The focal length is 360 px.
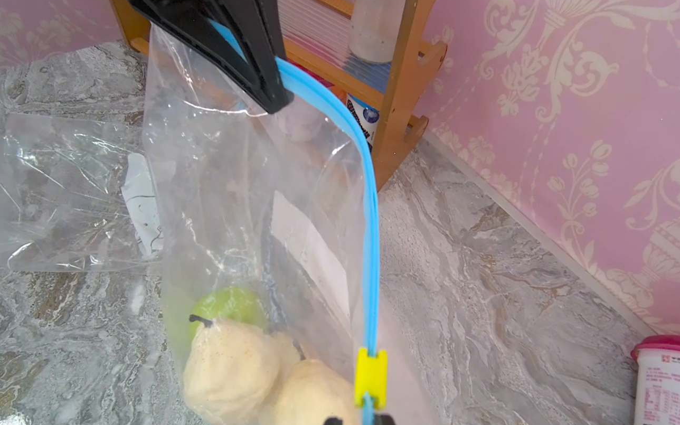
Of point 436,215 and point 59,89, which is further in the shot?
point 59,89

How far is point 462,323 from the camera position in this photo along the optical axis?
16.87 inches

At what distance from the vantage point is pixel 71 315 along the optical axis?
387 millimetres

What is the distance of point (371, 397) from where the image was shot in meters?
0.090

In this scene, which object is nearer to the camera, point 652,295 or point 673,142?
point 673,142

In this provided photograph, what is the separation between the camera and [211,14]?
18.2 centimetres

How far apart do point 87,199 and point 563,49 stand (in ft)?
2.005

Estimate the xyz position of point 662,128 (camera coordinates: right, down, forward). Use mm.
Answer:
(350, -84, 375)

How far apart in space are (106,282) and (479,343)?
44.0 cm

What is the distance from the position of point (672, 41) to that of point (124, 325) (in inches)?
24.40

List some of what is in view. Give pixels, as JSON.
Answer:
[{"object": "blue strip", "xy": [371, 231]}, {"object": "yellow slider", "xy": [369, 379]}]

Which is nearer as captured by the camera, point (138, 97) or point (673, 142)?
point (673, 142)

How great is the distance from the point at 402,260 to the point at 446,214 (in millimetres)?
110

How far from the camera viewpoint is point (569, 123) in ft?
1.475

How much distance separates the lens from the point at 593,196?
46.1cm

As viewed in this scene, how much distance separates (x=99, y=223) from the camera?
1.487 feet

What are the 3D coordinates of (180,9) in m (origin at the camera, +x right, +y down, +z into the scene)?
(-0.073, -0.087, 0.174)

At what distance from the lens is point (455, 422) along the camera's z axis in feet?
1.193
